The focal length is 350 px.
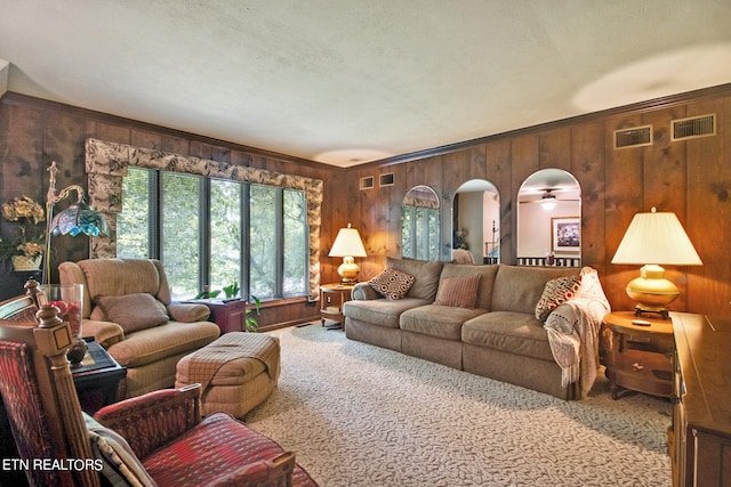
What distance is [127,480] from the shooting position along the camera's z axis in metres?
0.80

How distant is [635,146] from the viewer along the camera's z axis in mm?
3254

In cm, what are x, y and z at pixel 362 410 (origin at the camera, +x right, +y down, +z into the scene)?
(-2, 121, 255)

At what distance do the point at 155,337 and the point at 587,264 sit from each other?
393 centimetres

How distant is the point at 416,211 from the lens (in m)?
5.12

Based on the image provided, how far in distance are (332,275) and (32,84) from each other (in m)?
4.00

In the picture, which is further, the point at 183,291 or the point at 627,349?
the point at 183,291

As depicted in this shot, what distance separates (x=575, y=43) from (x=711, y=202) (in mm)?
1911

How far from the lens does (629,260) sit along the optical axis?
2.80m

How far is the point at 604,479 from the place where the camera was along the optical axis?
1796mm

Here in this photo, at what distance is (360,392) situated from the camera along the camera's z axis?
2.83 metres

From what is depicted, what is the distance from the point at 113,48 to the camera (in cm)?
227

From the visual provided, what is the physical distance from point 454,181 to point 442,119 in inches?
43.8

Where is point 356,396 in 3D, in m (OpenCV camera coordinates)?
(-0.07, 1.20, 2.77)

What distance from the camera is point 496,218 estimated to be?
4.30m

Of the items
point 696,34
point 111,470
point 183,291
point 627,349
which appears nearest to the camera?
point 111,470

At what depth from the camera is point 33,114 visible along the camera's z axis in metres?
3.10

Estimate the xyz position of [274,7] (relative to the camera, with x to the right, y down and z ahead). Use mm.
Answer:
(-485, -1264, 1884)

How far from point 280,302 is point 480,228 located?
2.91 m

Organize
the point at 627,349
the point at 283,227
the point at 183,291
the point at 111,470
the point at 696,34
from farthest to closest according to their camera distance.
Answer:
the point at 283,227 → the point at 183,291 → the point at 627,349 → the point at 696,34 → the point at 111,470

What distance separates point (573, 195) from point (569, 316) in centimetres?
188

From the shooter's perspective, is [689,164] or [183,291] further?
[183,291]

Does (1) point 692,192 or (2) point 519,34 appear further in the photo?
(1) point 692,192
